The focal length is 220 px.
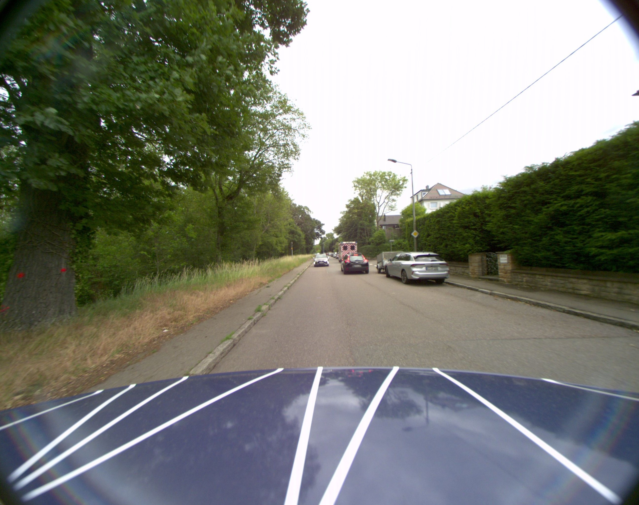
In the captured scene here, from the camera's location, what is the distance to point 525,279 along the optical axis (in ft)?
25.4

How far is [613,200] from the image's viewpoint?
5.44m

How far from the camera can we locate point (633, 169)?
495 cm

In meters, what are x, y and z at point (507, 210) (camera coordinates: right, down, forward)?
(7.04, -1.66, 8.45)

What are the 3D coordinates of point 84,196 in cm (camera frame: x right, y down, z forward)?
(-540, -133, 513)

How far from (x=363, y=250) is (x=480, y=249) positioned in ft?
92.3

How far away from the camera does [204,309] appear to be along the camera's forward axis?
20.0 ft

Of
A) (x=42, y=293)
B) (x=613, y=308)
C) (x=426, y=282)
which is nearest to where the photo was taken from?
(x=42, y=293)

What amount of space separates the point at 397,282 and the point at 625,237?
24.1 ft

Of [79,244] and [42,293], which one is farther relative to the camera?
[79,244]

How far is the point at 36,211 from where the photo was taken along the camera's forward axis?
172 inches

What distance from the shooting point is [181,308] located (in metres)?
5.63

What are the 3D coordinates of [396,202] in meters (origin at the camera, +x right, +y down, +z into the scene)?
(12.71, -8.85, 37.52)

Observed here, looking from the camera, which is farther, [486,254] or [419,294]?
[486,254]

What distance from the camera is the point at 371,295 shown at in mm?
8474

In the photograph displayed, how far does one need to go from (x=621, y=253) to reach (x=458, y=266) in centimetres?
690

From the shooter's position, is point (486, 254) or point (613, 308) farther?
point (486, 254)

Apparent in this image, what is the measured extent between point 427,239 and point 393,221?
59981 mm

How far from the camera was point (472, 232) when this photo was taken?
10245mm

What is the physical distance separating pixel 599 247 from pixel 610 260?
1.15ft

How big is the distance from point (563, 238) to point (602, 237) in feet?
2.69

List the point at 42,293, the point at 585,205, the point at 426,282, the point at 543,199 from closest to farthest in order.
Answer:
the point at 42,293
the point at 585,205
the point at 543,199
the point at 426,282

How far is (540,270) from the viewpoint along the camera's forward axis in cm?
747
